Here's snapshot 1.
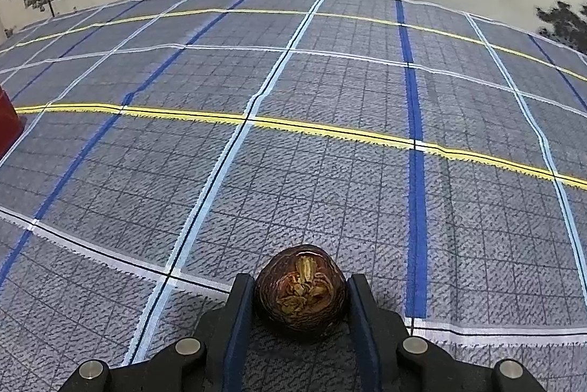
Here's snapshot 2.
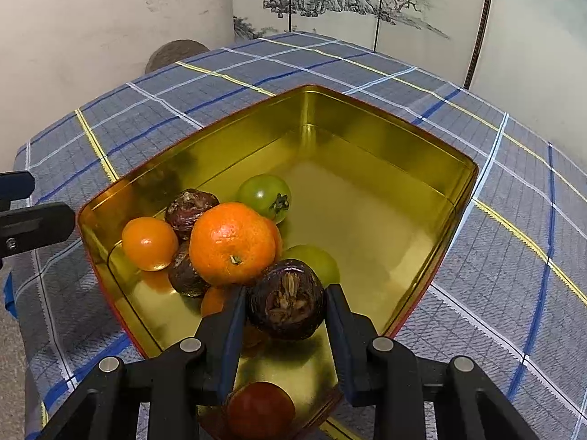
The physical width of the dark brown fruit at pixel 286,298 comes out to 1.3 in.
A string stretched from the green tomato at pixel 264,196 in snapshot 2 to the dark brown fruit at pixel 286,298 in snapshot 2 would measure 3.1 in.
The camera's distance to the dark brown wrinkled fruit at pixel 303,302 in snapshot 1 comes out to 4.2 in.
